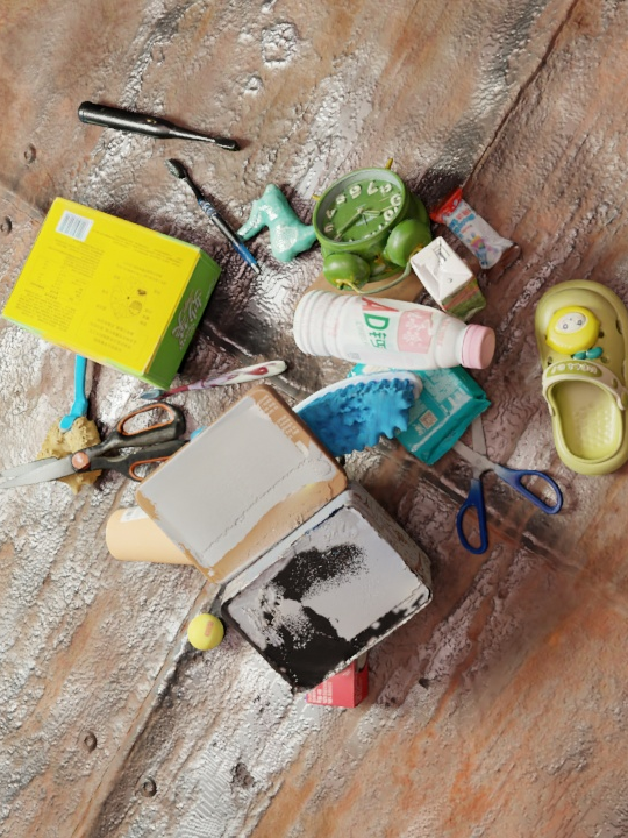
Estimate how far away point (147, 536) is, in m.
1.165
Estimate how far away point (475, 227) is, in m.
1.070
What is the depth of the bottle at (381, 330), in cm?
104.4
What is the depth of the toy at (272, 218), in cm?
117.2
